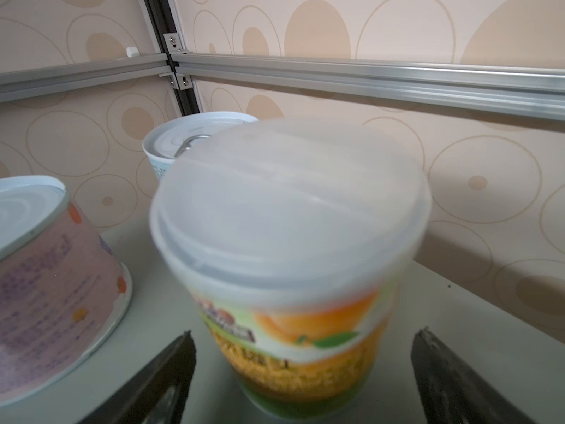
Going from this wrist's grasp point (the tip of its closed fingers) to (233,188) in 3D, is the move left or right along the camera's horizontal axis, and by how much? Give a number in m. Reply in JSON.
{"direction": "left", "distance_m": 0.022}

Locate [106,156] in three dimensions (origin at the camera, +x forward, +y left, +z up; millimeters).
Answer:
(483, 330, 99)

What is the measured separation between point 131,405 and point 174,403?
24mm

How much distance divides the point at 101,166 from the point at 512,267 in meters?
0.675

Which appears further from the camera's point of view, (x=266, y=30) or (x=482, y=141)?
(x=266, y=30)

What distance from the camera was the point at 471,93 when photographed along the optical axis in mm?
195

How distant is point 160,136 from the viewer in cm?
16.8

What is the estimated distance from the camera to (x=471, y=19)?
0.622 feet

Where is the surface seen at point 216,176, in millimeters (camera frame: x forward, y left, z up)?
(72, 19, 10)

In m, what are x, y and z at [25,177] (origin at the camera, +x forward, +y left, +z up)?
(0.131, 0.127, 0.016)

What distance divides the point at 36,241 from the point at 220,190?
8.4 cm

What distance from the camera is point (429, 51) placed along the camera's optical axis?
0.722ft

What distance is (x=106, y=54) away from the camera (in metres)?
0.431

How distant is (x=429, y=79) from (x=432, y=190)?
0.437 ft

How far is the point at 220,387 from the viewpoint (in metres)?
0.106

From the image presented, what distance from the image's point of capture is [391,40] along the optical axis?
23.8 cm

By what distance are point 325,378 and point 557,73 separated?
255 mm

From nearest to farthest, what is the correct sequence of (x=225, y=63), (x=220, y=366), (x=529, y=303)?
(x=220, y=366) → (x=529, y=303) → (x=225, y=63)

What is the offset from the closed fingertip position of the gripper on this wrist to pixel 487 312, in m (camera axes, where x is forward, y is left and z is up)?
(0.018, -0.097, 0.001)

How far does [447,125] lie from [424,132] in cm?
2.4

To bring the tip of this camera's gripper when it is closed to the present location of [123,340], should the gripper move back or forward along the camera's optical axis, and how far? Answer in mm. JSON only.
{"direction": "forward", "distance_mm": 34}

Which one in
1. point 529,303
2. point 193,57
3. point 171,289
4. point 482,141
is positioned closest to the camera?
point 171,289

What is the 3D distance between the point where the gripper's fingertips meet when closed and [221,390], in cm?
4.2

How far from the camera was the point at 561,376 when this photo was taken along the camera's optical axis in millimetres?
89

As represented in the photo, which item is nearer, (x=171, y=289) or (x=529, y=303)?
(x=171, y=289)

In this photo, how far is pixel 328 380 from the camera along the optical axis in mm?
70

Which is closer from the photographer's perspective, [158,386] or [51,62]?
[158,386]
